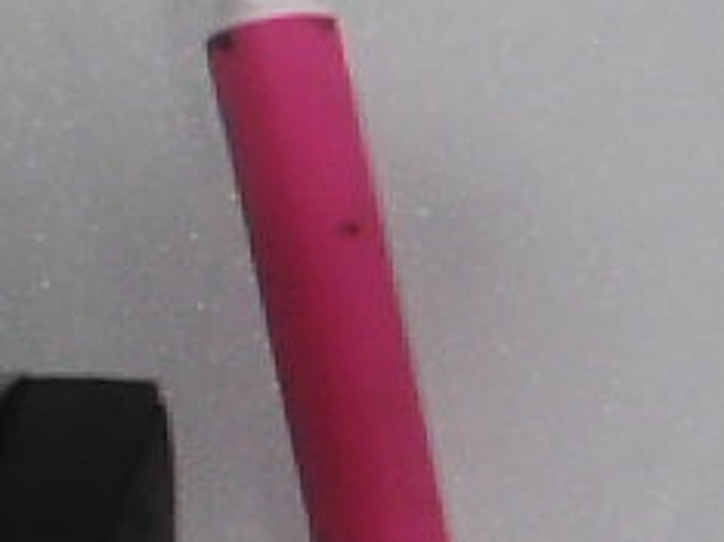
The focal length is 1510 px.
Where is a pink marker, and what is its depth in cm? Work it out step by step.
Position in the image: (344, 363)
Opposite edges: (303, 485), (430, 458)
Apparent size = √((430 − 303)² + (485 − 458)²) = 130 px
True size ≈ 1.4 cm
Depth = focal length × true size ÷ apparent size = 1510 × 1.4 ÷ 130 = 16.3 cm
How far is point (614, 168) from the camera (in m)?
0.187
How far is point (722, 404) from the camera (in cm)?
18.6
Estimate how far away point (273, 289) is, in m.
0.170
